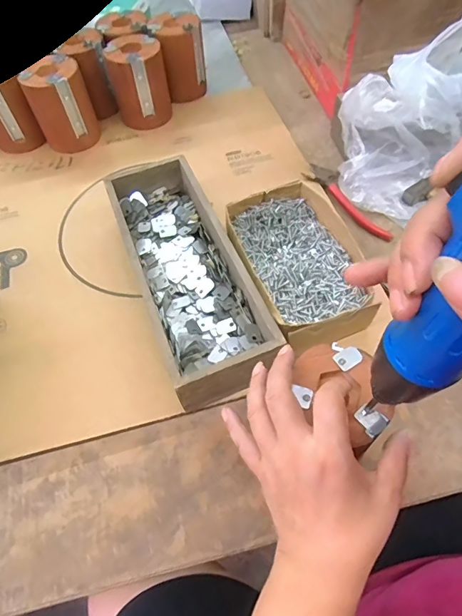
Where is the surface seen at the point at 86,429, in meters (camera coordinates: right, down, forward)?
(-0.136, 0.115, 0.385)

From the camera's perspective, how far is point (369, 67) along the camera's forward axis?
526 millimetres

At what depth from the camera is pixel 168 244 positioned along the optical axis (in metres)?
0.461

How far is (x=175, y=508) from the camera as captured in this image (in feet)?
1.142

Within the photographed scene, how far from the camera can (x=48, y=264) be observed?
484mm

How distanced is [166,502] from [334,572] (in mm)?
173

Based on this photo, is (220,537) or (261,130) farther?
(261,130)

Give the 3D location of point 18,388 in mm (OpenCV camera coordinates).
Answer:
(-210, 79, 404)

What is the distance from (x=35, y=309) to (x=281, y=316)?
274 mm

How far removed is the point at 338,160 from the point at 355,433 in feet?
1.375

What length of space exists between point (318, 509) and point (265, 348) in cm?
13.7

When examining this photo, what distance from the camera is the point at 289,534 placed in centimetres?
24.6

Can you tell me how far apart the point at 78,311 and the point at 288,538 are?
31.8cm

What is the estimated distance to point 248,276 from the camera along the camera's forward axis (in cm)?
38.4

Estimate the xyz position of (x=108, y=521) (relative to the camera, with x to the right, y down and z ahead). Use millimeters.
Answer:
(-103, 180, 344)

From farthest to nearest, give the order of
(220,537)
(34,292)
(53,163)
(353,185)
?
(53,163) > (353,185) > (34,292) > (220,537)

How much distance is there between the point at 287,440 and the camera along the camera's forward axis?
0.256m

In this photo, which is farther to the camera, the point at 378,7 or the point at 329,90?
the point at 329,90

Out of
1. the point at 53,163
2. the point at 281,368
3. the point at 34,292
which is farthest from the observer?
the point at 53,163

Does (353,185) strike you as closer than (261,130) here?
Yes

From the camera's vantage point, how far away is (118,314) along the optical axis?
1.447ft

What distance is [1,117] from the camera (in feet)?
1.838

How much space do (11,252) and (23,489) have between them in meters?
0.275
